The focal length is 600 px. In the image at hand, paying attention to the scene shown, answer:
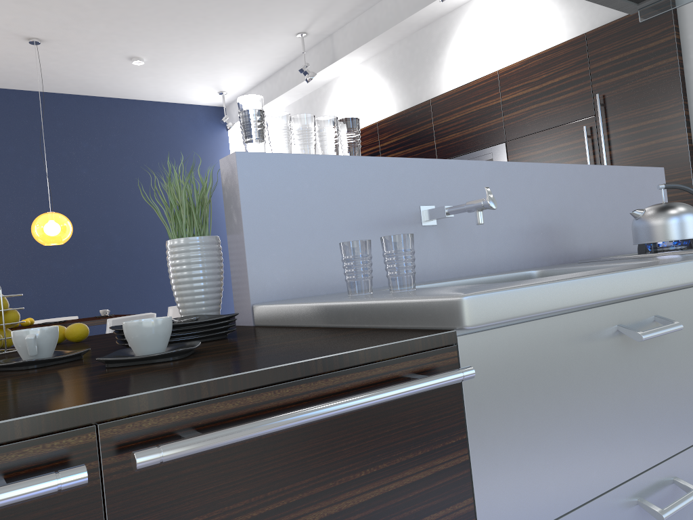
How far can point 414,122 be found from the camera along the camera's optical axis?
5797 millimetres

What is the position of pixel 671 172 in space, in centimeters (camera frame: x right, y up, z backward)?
(211, 56, -390)

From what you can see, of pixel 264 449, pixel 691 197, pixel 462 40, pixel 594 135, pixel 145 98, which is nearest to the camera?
pixel 264 449

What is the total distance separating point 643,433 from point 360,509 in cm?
73

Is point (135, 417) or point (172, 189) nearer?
point (135, 417)

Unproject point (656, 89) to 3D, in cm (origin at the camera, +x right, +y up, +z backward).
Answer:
(203, 112, -393)

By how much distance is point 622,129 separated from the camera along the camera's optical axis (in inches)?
163

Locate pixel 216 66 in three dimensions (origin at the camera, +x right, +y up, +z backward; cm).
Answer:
(-150, 224, -693)

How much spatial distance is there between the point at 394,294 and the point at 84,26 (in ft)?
18.2

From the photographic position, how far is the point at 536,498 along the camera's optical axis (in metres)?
1.03

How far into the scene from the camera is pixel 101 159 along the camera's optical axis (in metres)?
7.51

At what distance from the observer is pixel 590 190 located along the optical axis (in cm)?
245

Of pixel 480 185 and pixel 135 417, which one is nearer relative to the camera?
pixel 135 417

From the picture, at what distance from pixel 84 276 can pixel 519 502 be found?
718cm

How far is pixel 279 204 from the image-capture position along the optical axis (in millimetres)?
1590

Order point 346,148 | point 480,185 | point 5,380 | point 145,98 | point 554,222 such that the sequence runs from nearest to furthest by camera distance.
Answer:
point 5,380, point 346,148, point 480,185, point 554,222, point 145,98

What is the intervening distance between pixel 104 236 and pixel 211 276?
253 inches

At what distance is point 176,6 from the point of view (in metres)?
5.38

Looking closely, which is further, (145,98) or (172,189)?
(145,98)

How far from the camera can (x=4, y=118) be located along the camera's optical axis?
22.7 feet

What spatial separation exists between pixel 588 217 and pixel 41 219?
4946 millimetres

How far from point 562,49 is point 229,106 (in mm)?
5197

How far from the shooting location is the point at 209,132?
838 centimetres
